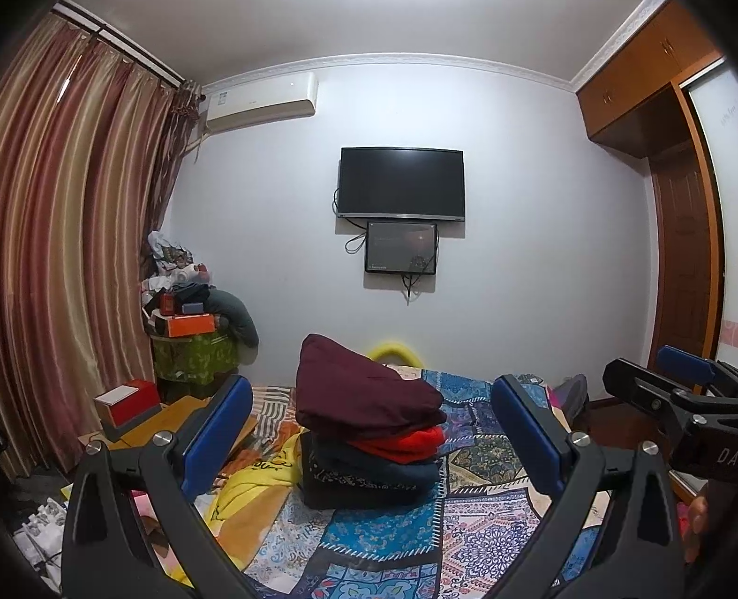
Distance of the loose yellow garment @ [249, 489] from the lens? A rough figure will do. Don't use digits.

forty-three centimetres

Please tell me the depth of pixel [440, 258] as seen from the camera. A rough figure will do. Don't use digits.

one hundred sixty-one centimetres

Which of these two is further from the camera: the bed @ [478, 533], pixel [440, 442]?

pixel [440, 442]

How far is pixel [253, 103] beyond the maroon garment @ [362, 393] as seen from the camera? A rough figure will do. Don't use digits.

one hundred one centimetres

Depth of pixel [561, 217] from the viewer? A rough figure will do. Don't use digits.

one hundred fifty centimetres

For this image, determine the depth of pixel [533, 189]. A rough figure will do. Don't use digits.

one hundred fifty centimetres

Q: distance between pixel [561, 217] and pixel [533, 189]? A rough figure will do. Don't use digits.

twenty-six centimetres

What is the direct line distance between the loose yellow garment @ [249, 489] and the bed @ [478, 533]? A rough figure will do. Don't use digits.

forty-two centimetres

